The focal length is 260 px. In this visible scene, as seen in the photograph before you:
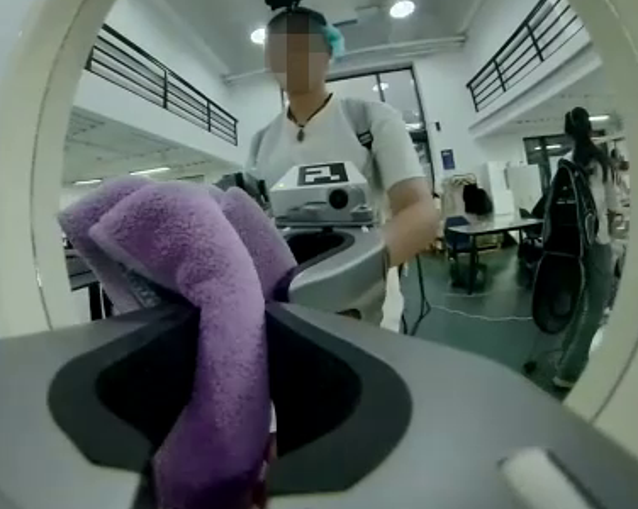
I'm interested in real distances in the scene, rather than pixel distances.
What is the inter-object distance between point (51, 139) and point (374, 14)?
618.7 cm

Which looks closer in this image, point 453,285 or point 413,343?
point 413,343

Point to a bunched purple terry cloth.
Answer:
(209, 314)

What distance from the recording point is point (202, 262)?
0.097m

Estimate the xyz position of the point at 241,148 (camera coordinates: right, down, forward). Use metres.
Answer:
(-1.724, -2.444, 5.414)

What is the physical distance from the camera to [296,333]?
0.311 ft

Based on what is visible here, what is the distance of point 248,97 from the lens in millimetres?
5075

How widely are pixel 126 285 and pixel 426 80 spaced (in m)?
7.124

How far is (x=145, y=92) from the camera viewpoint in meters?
2.442

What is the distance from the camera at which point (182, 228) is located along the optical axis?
9.4cm

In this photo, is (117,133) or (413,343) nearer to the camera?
(413,343)

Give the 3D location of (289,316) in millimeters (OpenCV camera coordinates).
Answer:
(-11, 25, 105)

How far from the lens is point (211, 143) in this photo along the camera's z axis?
4.218 m

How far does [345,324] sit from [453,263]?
437.5 cm

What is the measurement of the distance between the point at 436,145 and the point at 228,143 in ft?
15.850

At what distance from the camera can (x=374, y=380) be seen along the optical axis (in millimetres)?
70

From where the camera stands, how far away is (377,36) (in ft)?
15.057

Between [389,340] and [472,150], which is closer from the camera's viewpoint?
[389,340]
